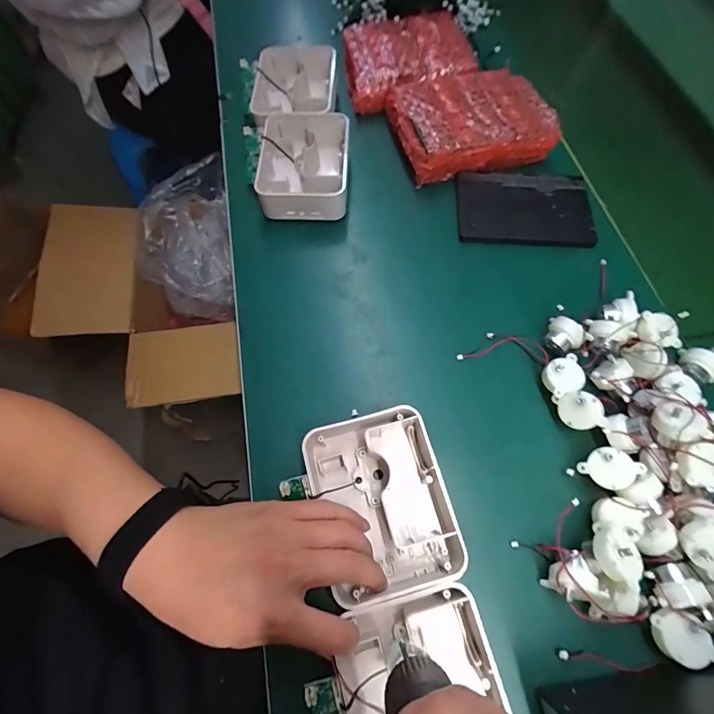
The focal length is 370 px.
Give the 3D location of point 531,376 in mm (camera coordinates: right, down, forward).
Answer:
(164, 18, 352)

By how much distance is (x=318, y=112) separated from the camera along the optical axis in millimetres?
446

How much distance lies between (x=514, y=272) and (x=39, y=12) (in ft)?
2.989

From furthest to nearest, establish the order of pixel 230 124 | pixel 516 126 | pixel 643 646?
pixel 230 124
pixel 516 126
pixel 643 646

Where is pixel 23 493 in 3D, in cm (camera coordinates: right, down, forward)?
(-24.9, 10.2, 27.9)

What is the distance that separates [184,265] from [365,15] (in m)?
0.610

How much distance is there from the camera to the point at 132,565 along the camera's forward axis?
22.8 cm

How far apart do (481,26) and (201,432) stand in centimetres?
92.4

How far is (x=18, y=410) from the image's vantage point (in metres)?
0.301

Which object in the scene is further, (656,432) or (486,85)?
(486,85)

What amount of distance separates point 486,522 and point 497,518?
10mm

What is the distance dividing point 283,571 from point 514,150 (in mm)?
480

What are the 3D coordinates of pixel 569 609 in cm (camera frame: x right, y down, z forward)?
(16.1, 19.2, 28.4)

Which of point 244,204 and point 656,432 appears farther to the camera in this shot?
point 244,204

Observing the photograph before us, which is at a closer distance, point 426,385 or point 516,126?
point 426,385

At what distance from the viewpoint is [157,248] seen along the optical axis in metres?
0.861

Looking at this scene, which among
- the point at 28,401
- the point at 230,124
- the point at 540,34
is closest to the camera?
the point at 28,401

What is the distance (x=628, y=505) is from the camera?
28.8 cm

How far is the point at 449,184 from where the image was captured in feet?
1.479

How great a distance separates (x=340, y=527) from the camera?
0.852 ft

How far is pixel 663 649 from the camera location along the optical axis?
258 millimetres

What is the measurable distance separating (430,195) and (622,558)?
0.393 m

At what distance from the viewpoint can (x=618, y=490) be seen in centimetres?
29.7
